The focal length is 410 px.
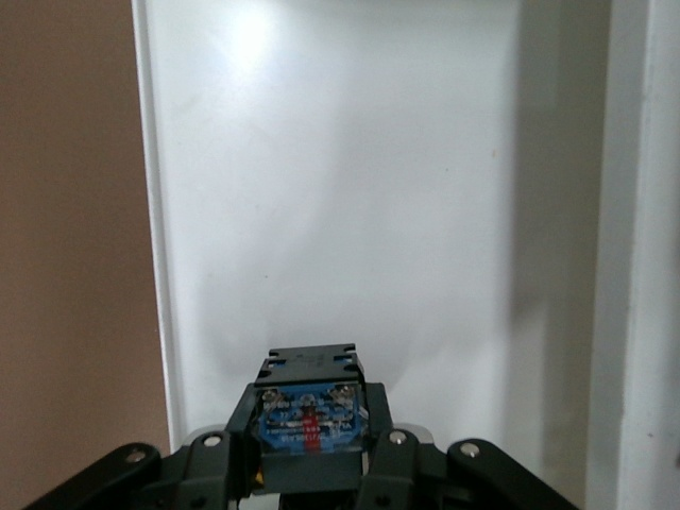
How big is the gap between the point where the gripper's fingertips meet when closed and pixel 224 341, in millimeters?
46

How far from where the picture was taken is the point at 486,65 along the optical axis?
6.48 inches

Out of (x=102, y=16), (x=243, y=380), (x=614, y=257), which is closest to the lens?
(x=614, y=257)

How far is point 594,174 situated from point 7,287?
0.307 meters

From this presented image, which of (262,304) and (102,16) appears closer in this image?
(262,304)

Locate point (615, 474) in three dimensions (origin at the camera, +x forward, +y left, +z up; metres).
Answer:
(0.112, -0.075, -0.060)

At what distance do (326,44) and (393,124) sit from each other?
0.132 feet

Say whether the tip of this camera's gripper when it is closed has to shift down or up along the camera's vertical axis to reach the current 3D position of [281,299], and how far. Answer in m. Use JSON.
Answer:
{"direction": "up", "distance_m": 0.042}

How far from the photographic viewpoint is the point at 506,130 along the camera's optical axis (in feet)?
0.553

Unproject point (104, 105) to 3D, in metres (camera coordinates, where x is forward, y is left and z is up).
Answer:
(0.224, 0.131, 0.083)

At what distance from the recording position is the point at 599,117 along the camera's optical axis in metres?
0.169

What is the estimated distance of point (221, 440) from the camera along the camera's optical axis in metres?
0.117

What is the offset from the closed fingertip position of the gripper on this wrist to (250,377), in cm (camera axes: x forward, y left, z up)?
(1.1, 2.8, 0.8)

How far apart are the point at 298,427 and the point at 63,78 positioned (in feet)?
0.734

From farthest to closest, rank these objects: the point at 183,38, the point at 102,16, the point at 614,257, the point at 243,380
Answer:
1. the point at 102,16
2. the point at 243,380
3. the point at 183,38
4. the point at 614,257

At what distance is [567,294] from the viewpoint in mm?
181

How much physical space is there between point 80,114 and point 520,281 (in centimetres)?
24.3

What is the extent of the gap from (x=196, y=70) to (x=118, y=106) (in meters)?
0.099

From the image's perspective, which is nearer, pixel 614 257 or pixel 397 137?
pixel 614 257

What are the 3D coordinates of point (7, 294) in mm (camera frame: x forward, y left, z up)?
(232, 191, -22)

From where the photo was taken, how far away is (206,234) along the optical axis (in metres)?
0.164

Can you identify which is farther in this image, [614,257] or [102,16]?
[102,16]

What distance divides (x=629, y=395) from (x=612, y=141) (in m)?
0.067

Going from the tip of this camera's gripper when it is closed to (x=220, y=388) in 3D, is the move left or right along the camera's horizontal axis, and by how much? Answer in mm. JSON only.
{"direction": "left", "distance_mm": 41}

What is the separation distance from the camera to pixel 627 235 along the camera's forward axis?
103 mm

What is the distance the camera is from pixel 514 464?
102mm

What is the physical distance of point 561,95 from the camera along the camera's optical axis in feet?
0.550
